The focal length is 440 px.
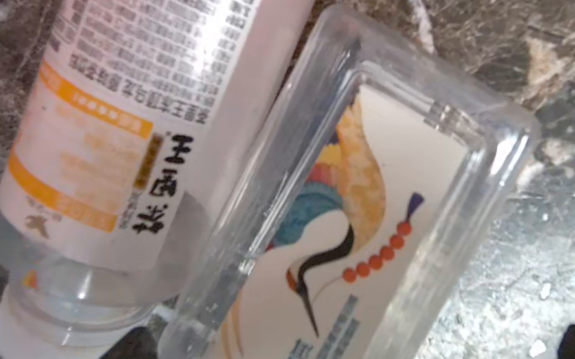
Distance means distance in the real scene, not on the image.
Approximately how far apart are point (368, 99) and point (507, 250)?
94 mm

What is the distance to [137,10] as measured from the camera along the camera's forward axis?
97 mm

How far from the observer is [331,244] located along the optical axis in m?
0.097

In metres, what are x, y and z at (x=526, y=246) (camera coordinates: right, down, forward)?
(0.083, 0.022, 0.147)

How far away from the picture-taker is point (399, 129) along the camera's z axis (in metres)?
0.088

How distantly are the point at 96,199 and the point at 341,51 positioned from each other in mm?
65

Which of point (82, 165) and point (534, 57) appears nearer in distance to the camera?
point (82, 165)

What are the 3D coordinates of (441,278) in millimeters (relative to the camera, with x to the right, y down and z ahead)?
(37, 21, 103)

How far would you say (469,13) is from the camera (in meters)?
0.133

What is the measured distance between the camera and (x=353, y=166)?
9.2 centimetres

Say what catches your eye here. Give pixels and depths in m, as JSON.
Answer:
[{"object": "flat-sided bottle", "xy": [350, 238], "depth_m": 0.096}, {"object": "white cap", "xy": [33, 351], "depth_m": 0.133}, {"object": "round bottle", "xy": [159, 47], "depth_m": 0.099}]

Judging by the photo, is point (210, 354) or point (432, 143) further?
point (210, 354)

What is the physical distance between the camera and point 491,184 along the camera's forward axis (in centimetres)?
9.3

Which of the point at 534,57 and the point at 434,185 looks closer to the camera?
the point at 434,185

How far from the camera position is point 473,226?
0.098 m

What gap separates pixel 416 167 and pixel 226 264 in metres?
0.047

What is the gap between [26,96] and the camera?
6.83 inches

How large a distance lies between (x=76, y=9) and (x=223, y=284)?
0.067 m
